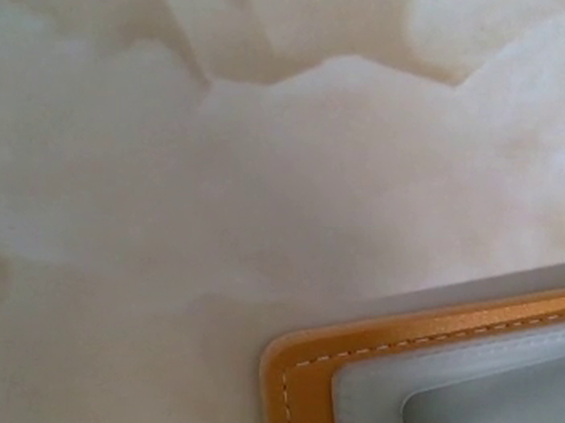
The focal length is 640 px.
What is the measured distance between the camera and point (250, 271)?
8.7cm

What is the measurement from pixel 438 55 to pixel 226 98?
3.0 centimetres

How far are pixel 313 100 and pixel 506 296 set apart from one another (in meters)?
0.04

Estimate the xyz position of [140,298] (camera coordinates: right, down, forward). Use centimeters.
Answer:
(-1.9, 1.2, 8.4)

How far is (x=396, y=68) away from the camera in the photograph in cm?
8.7

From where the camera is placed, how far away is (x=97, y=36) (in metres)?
0.08

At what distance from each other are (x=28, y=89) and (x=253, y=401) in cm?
5.1

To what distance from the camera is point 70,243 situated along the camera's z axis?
3.21 inches

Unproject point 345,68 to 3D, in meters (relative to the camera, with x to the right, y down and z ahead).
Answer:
(0.008, -0.019, 0.085)

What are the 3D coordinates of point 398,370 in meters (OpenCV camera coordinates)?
(0.017, 0.024, 0.093)

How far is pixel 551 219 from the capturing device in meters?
0.10

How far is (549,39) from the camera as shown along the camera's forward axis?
0.09 m

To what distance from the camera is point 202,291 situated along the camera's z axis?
8.6cm

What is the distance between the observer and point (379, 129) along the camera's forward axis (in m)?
0.09

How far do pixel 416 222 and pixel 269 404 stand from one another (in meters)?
0.03

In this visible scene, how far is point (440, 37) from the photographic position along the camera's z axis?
87 mm

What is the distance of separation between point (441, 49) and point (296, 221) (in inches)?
1.22

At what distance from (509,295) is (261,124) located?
46 mm
